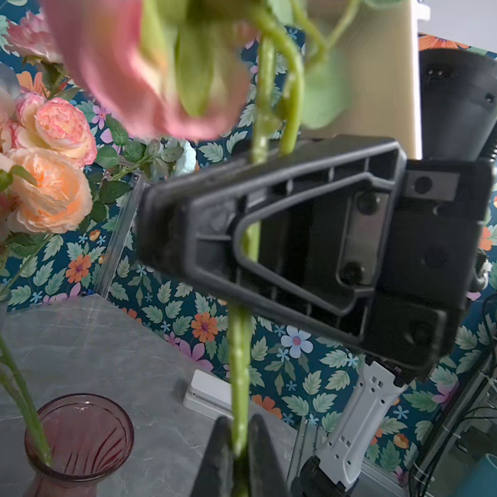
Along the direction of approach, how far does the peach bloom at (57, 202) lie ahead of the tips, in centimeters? approx. 19.5 cm
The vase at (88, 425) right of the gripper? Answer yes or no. no
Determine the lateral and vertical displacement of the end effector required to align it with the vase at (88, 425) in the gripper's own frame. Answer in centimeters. 17.1 cm left, 22.0 cm down
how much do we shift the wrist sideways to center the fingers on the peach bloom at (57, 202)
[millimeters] 161 mm left
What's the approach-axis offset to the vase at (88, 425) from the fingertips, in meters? approx. 0.161 m
